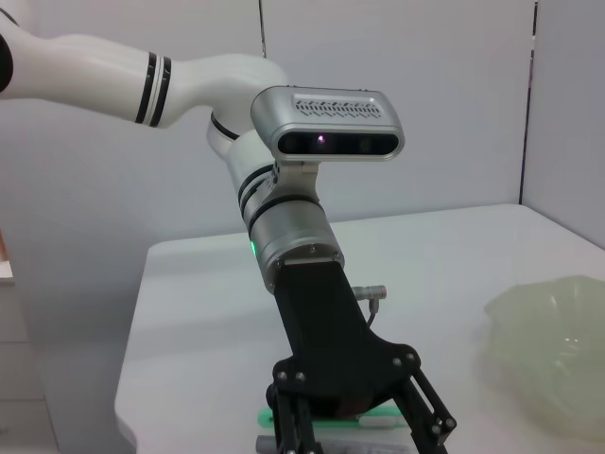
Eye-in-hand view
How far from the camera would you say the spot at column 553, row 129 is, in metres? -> 0.830
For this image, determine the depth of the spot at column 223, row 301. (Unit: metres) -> 0.668
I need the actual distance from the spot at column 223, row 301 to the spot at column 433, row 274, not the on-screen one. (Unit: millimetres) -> 257
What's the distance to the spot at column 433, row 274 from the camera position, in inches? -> 27.7
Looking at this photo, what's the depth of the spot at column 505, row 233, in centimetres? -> 82.0
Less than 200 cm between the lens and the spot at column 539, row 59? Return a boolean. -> True
